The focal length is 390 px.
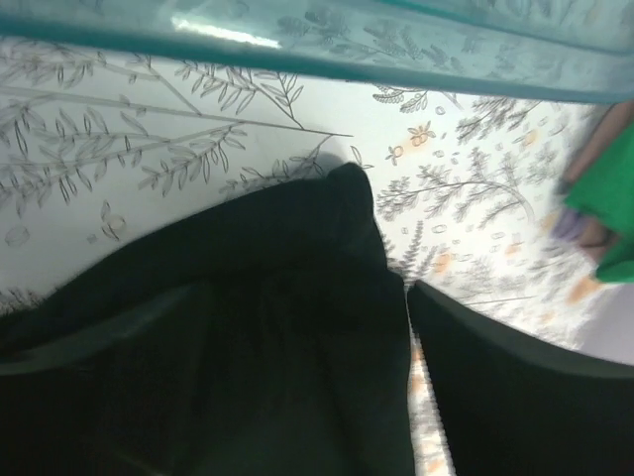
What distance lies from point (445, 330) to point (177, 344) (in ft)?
0.266

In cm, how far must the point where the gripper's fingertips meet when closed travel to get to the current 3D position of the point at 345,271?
4.3

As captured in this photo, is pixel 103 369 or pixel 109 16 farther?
pixel 109 16

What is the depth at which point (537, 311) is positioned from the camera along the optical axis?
376 millimetres

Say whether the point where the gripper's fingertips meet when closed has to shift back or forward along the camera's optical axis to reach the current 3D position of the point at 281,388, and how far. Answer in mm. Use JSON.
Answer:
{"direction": "forward", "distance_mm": 45}

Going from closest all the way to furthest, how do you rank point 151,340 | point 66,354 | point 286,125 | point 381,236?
point 66,354 → point 151,340 → point 286,125 → point 381,236

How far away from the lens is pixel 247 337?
0.175 metres

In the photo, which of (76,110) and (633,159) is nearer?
(76,110)

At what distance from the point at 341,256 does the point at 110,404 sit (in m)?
0.119

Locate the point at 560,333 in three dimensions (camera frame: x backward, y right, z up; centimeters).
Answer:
(-43.8, 28.6, -10.5)

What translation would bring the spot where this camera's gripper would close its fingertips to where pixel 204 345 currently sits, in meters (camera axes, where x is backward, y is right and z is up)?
(-0.014, -0.043, -0.026)

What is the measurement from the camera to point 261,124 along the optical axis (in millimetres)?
153

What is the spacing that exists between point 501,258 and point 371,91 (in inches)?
7.42

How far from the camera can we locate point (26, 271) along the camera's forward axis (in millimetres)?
134

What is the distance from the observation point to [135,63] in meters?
0.123

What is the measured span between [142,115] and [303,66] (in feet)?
0.207

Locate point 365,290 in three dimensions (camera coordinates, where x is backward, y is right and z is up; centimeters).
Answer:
(-19.6, 2.8, -2.4)

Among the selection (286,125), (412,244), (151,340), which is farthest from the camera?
(412,244)

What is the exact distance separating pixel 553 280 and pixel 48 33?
0.405 m

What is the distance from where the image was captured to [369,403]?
201mm

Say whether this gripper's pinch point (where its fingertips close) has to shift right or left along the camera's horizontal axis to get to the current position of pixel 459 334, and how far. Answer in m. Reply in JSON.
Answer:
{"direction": "right", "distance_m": 0.041}

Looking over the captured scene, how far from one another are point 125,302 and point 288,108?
0.319 feet

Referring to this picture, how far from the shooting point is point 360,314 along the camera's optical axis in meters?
0.195

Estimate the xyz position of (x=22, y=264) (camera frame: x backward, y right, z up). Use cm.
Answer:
(-13.3, -9.9, -0.8)

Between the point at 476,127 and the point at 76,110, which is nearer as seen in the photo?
the point at 76,110

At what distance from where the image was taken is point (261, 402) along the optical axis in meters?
0.192

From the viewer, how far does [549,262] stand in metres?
0.338
